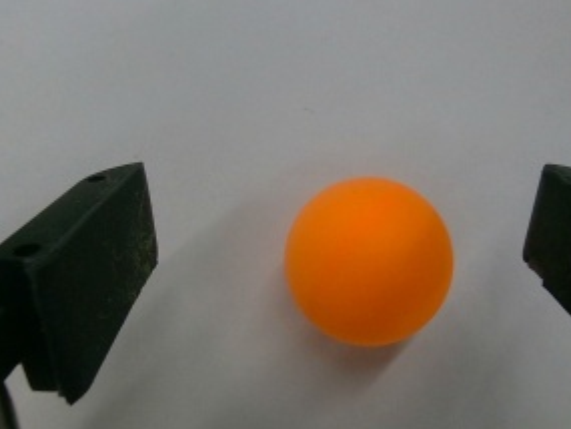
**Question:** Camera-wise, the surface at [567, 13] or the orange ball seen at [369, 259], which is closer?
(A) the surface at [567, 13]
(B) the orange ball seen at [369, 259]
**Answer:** (B) the orange ball seen at [369, 259]

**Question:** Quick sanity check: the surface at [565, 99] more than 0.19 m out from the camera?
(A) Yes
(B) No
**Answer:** (B) No

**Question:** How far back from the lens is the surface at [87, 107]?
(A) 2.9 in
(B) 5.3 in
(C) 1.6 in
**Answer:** (B) 5.3 in

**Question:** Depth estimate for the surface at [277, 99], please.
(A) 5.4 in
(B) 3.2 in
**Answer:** (A) 5.4 in

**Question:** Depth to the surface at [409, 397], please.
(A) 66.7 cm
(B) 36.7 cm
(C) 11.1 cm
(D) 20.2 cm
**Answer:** (C) 11.1 cm

